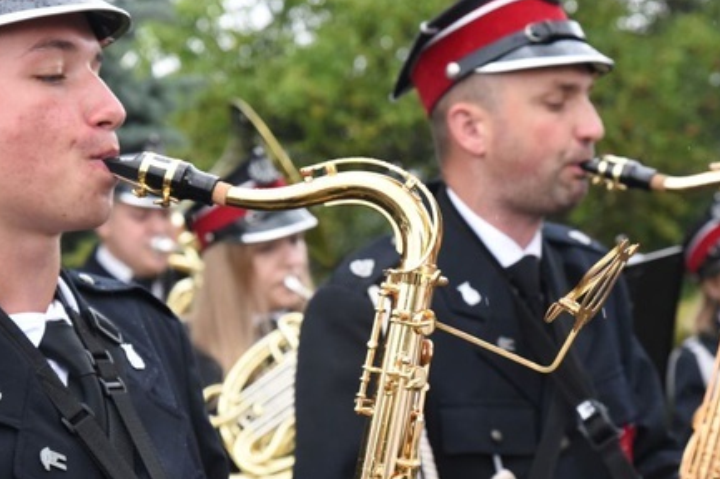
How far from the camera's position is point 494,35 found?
4296mm

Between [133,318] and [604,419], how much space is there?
143 cm

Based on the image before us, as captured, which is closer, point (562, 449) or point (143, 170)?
point (143, 170)

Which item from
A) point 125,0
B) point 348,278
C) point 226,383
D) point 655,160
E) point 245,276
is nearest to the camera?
point 348,278

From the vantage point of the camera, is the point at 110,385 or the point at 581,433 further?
the point at 581,433

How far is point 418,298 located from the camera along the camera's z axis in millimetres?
2953

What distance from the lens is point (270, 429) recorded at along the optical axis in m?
5.37

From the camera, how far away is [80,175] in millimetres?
2772

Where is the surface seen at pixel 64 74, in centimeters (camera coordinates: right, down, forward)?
(-61, -34, 283)

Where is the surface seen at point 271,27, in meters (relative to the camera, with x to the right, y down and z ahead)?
(-1.36, -3.26, 21.38)

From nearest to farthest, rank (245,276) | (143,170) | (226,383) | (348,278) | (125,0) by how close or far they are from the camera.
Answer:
(143,170) → (348,278) → (226,383) → (245,276) → (125,0)

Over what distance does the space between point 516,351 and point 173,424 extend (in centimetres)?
128

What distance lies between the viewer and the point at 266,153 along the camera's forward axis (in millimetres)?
6680

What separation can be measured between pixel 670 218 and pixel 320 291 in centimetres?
1482

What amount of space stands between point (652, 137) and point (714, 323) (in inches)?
371

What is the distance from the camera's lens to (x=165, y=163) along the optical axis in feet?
8.86

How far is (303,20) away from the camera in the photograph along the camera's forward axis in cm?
2107

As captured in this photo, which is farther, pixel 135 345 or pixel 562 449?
pixel 562 449

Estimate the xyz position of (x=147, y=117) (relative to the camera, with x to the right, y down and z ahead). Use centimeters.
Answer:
(-146, -84, 945)

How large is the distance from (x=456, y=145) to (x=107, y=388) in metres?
1.78

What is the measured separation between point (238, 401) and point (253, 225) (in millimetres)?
1319

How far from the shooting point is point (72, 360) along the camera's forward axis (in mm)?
2816

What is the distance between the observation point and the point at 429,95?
4471mm
